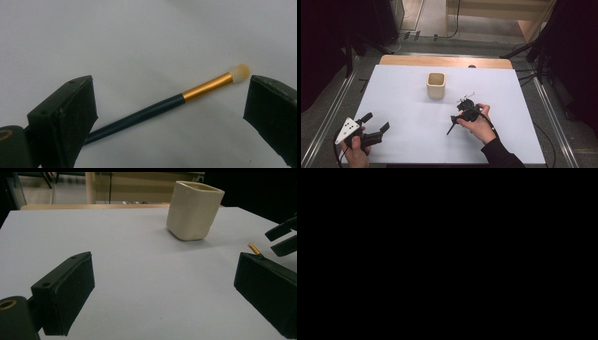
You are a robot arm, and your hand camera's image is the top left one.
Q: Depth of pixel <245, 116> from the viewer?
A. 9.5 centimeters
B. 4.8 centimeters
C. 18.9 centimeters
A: A.
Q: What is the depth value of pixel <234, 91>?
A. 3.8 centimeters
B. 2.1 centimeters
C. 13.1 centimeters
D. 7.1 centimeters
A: C.
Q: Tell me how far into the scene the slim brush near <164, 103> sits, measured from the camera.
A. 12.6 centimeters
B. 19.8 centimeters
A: A.
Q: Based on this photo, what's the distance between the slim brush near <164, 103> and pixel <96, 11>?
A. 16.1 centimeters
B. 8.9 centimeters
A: B.
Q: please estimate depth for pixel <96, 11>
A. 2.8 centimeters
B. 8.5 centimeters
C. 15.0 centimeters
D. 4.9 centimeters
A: C.
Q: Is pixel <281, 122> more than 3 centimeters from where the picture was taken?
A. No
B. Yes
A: B.
